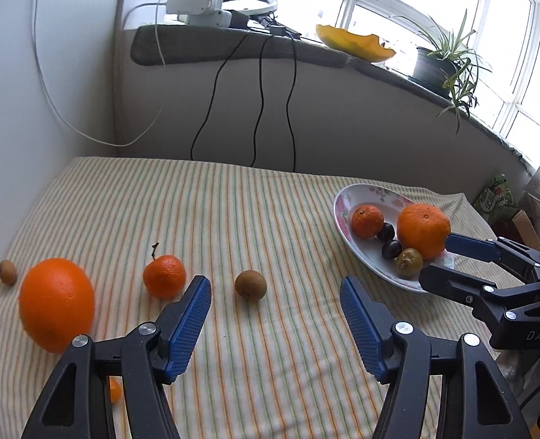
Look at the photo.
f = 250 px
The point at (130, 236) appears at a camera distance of 222 millimetres.
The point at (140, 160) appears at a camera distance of 314 millimetres.
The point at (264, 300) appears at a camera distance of 207 millimetres.
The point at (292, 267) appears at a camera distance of 240 millimetres.
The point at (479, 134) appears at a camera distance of 516 millimetres.
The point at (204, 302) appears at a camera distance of 110 millimetres.
